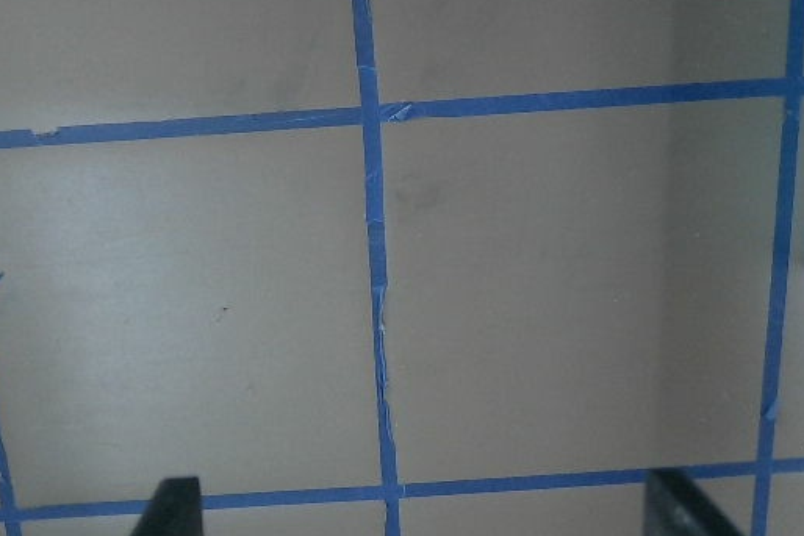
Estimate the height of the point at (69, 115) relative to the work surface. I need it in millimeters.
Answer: 0 millimeters
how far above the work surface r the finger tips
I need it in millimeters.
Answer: 270 millimeters
